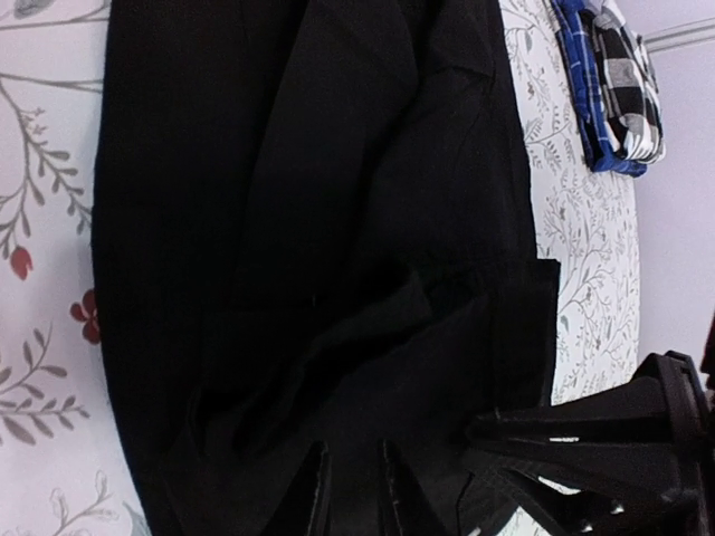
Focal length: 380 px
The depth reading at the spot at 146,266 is 11.0 cm.
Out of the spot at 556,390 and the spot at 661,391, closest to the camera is the spot at 661,391.
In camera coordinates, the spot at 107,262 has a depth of 10.3 cm.
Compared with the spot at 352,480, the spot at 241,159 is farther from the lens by 5.5 cm.
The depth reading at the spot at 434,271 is 17.5 cm.
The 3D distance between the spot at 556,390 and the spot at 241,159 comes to 32.2 cm.
